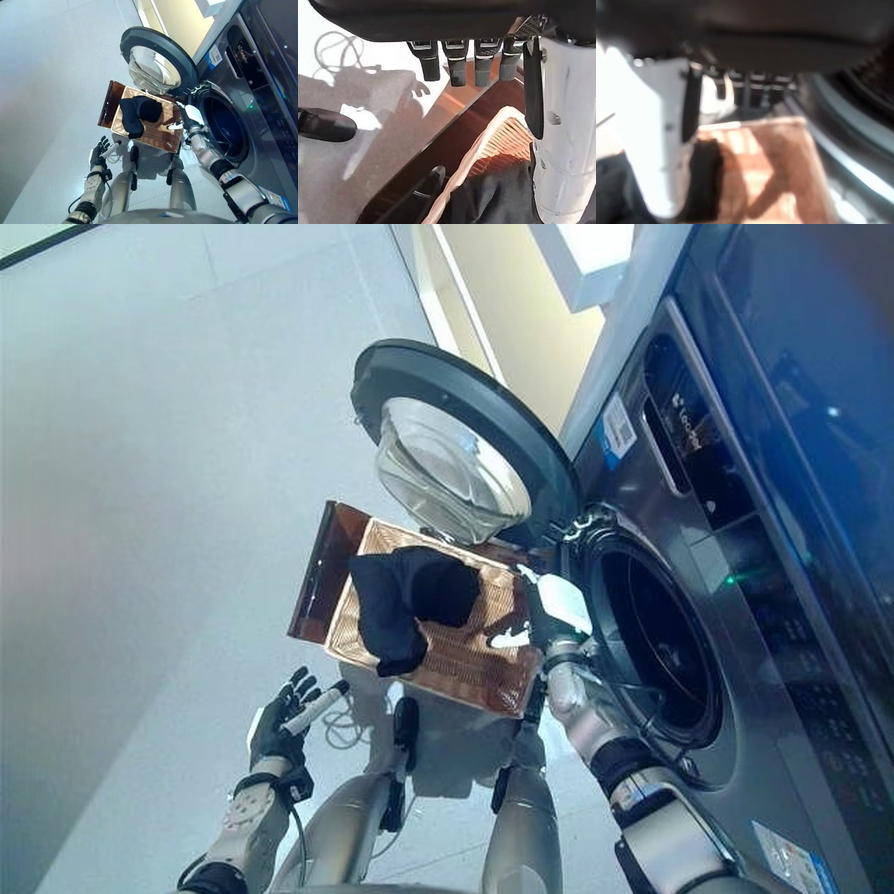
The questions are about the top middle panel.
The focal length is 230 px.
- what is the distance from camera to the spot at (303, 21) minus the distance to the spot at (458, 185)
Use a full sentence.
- Relative to the camera, the spot at (303, 21) is deeper than the spot at (458, 185) by 0.274 meters.
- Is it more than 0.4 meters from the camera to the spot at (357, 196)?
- Yes.
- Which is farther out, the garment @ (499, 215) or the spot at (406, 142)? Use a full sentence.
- Ranking the garment @ (499, 215) and the spot at (406, 142) by depth, the farther comes out as the spot at (406, 142).
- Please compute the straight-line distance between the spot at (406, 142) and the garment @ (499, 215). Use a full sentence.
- Going straight from the spot at (406, 142) to the garment @ (499, 215) covers 0.409 meters.
